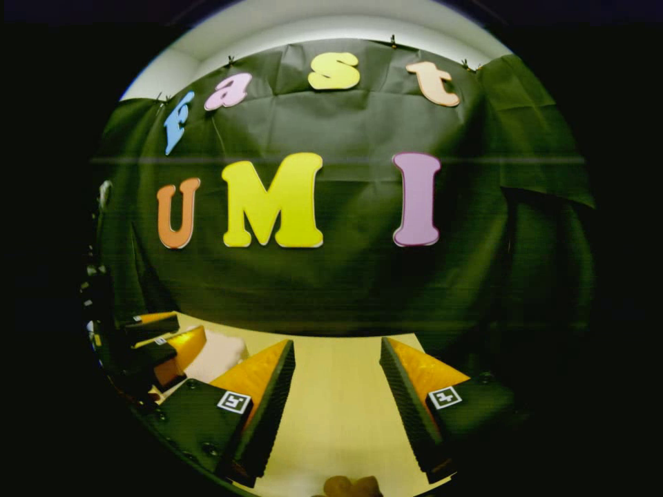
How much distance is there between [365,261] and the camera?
773 millimetres

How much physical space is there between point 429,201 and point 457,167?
205 mm

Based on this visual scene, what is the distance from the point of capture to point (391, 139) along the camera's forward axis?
69.2 centimetres

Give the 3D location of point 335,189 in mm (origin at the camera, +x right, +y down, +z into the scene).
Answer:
(13, -225, 735)

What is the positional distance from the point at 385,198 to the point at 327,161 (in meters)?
0.239

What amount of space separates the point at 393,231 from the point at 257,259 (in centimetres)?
49.5

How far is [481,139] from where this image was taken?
0.671 metres

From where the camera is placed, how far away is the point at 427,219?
730mm

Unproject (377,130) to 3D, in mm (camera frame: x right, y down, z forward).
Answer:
(158, -473, 690)

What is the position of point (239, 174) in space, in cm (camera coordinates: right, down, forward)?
(-33.4, -31.7, 74.7)

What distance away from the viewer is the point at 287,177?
73.8cm

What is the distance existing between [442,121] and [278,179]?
66.3cm

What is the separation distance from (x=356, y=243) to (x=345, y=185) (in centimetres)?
22.3

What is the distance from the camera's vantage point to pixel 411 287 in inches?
30.94

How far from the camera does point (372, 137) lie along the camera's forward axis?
0.695 meters

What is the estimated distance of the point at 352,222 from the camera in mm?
749

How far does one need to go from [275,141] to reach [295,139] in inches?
2.94

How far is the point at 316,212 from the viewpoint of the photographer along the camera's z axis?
753 mm
